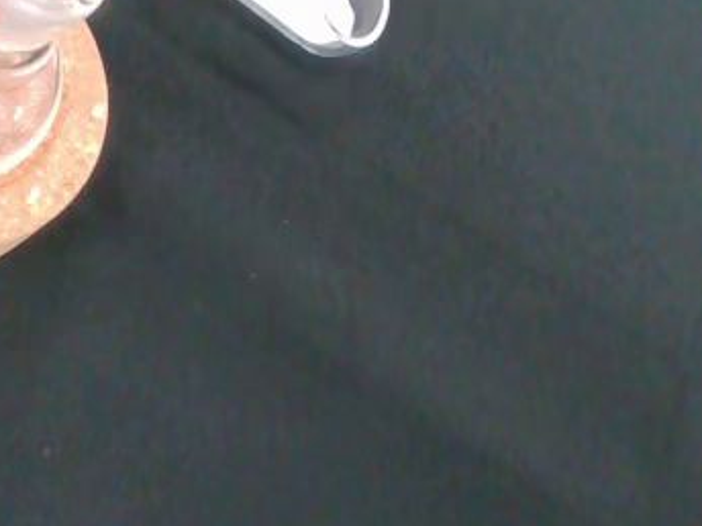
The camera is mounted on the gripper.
relative depth the point at 592,251 wrt the point at 88,174 ... 9 cm
closest between the point at 182,398 and the point at 478,115 ... The point at 182,398
the point at 368,439 z distance from camera ... 34 cm
the point at 445,376 depth estimate ... 36 cm
straight-line distance the point at 182,398 to the point at 368,439 ... 6 cm
the point at 484,490 depth from viewpoint ... 36 cm
point-to-point distance the point at 88,174–the point at 484,490 ... 14 cm
the point at 592,251 distance from the point at 478,115 ... 6 cm
